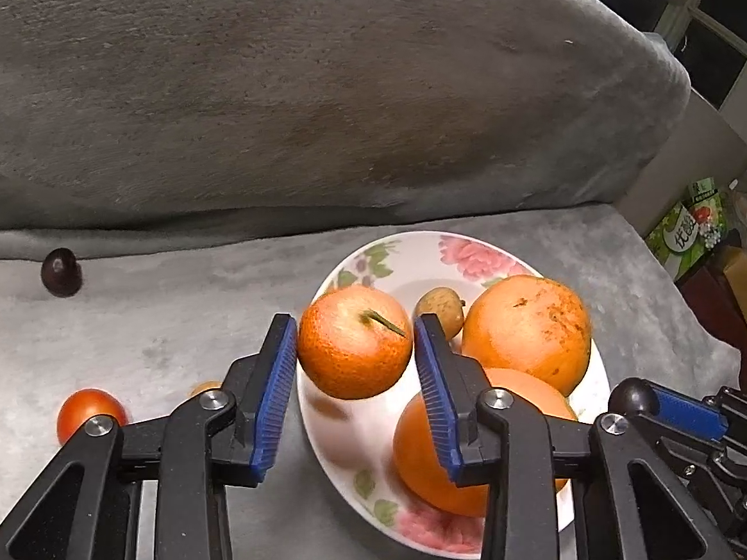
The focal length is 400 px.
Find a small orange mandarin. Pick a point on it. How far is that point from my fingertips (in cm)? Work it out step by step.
Where the fingertips would meet: at (355, 326), depth ~ 13.1 cm
Small orange mandarin: at (354, 350), depth ~ 10.6 cm
Ahead = object depth - fingertip depth = 10.6 - 13.1 = -2.5 cm
Right of the fingertips ~ 0.0 cm
Down from the fingertips ~ 0.1 cm
Straight-line distance = sqrt(ahead**2 + right**2 + down**2) = sqrt((-2.5)**2 + 0.0**2 + 0.1**2) = 2.5 cm
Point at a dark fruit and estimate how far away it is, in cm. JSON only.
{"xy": [61, 272], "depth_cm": 15.7}
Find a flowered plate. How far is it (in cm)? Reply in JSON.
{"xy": [348, 458], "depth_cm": 13.5}
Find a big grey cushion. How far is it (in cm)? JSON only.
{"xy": [236, 54], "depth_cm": 13.9}
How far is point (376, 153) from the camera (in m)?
0.211
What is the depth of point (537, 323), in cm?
16.5
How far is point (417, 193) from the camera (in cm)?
26.3
